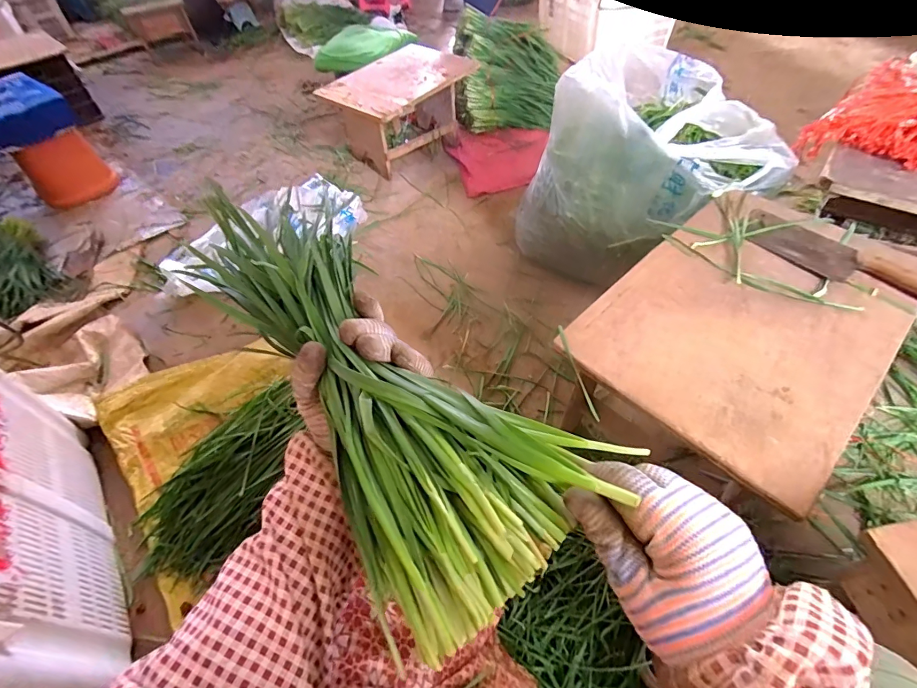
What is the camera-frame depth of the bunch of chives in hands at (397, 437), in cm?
29.7
